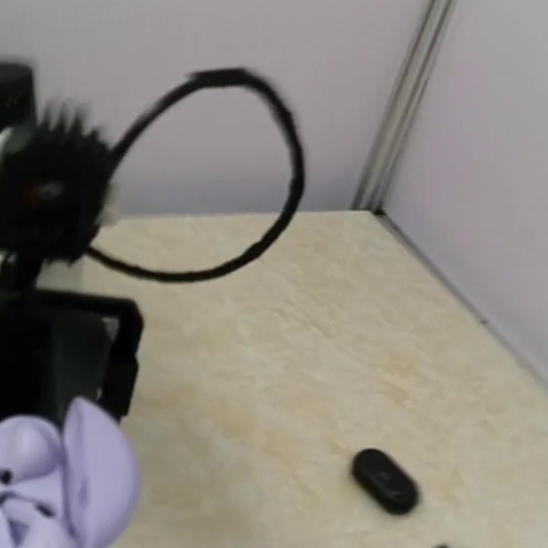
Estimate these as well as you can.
**The black oval plastic case — real length?**
6.4 centimeters

**Could you estimate how far the black oval plastic case is from the camera?**
53.7 centimeters

